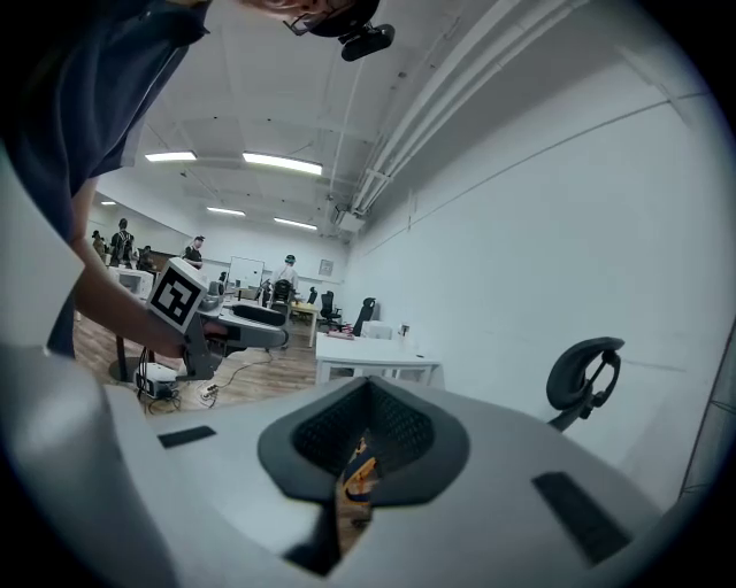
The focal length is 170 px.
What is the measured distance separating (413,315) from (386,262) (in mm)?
1150

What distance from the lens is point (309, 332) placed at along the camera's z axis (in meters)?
4.225

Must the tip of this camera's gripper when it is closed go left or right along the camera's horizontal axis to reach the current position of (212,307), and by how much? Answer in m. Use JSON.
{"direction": "left", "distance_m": 0.203}

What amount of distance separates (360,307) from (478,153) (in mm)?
3068

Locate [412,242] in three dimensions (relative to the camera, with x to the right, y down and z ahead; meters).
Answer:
(0.545, -0.577, 1.966)

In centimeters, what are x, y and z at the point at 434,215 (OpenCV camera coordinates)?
(69.5, -78.1, 162.2)

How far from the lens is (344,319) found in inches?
189.33

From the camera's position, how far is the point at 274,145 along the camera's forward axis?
91.90 inches

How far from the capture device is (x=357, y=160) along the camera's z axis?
2.705 metres

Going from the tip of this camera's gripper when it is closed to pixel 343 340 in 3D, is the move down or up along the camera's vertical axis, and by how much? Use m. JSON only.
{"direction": "down", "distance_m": 0.364}

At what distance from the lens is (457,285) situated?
1218 mm

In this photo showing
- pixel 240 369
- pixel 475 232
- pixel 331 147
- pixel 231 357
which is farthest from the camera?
pixel 331 147

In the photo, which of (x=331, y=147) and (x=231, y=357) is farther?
(x=331, y=147)

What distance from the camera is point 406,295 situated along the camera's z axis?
191.5 cm

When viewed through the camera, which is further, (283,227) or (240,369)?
(283,227)

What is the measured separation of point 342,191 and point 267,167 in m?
1.691

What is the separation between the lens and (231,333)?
0.196 metres

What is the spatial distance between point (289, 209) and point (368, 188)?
9.790ft

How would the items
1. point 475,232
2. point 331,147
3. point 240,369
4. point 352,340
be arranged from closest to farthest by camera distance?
point 475,232 < point 352,340 < point 240,369 < point 331,147

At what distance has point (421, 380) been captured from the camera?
1.244 m

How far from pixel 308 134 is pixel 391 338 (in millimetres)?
3338

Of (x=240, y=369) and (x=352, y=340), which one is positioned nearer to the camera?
(x=352, y=340)

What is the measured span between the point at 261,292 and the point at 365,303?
3832mm

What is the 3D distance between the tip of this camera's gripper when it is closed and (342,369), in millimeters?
2609

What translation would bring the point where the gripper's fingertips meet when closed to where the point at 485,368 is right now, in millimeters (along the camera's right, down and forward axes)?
(715, 399, 752)

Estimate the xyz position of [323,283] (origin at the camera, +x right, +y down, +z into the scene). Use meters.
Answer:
(-1.380, -0.283, 5.570)

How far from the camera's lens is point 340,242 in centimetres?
559.4
